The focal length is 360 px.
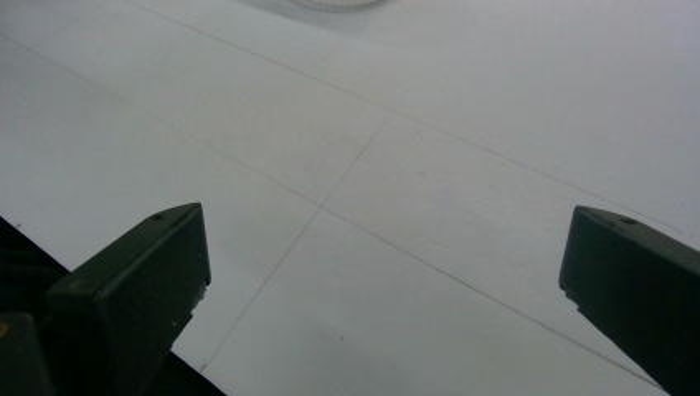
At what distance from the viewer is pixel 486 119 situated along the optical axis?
0.253m

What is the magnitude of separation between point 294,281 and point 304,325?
2.5cm

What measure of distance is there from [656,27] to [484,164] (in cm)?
21.8

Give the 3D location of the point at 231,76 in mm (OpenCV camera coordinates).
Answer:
(-93, -95, 282)

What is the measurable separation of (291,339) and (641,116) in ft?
0.911

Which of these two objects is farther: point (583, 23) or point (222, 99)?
point (583, 23)

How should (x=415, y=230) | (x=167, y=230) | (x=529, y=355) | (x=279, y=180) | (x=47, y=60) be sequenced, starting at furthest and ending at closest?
(x=47, y=60) > (x=279, y=180) > (x=415, y=230) > (x=529, y=355) > (x=167, y=230)

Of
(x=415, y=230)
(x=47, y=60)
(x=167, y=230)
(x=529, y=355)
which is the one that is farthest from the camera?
(x=47, y=60)

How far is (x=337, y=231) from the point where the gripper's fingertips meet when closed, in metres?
0.102

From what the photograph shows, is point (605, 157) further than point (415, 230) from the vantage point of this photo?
Yes

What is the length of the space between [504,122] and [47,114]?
0.335 metres

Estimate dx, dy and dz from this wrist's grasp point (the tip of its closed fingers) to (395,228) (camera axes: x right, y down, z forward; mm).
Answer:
(18, 12, 100)

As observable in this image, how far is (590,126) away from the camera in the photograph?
0.813 feet

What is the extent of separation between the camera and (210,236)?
213 mm

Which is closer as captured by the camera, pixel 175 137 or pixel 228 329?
pixel 228 329

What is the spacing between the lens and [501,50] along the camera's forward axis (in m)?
0.290

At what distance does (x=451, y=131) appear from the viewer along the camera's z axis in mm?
248

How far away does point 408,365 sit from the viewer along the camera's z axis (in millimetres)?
175

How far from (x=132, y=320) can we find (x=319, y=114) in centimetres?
21.4

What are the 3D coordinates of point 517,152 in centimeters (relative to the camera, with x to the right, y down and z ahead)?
(11.2, -3.0, 23.8)

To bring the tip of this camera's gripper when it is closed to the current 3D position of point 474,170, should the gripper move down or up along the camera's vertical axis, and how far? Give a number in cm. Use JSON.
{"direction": "up", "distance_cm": 2.4}

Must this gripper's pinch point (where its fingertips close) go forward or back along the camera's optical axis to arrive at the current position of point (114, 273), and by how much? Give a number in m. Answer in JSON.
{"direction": "back", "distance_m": 0.052}

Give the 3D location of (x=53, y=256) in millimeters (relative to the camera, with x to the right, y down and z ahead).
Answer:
(-174, 35, 209)

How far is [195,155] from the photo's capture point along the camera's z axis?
0.244m

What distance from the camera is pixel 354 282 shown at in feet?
0.645

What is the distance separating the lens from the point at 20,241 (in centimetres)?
21.6
